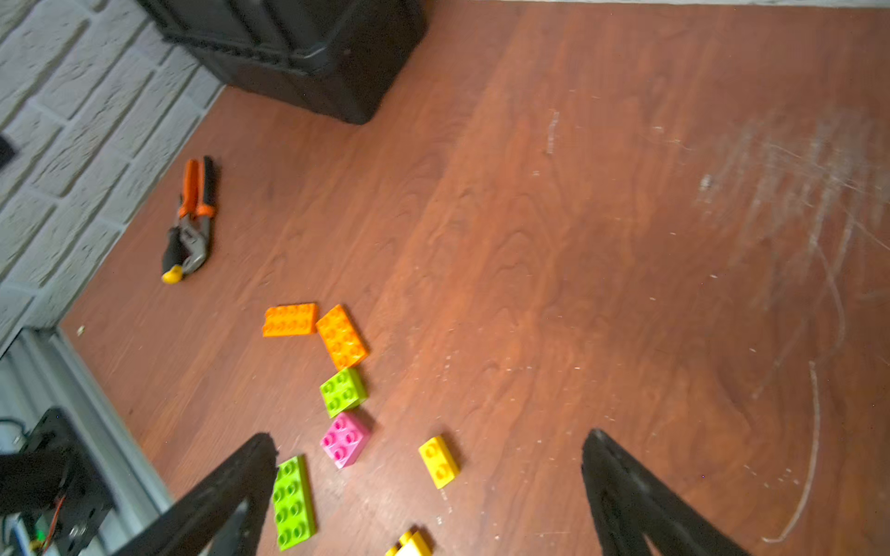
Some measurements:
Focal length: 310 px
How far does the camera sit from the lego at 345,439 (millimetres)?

About 287 millimetres

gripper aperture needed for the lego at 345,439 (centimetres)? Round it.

About 4 centimetres

